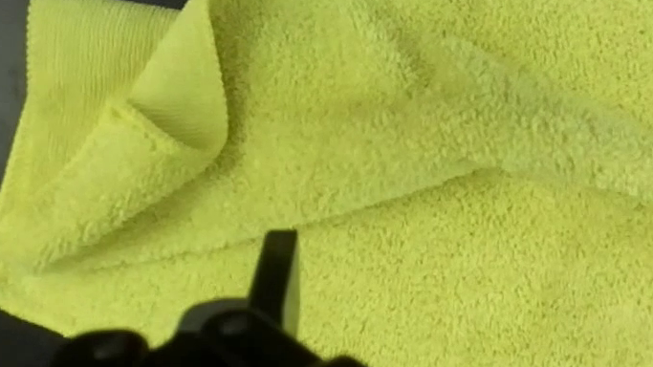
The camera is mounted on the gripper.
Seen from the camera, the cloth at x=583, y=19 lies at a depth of 24 cm.
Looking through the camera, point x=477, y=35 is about 25 cm away.
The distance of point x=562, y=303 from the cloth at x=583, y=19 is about 10 cm.
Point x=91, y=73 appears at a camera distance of 27 cm.
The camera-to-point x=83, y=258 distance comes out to 26 cm.
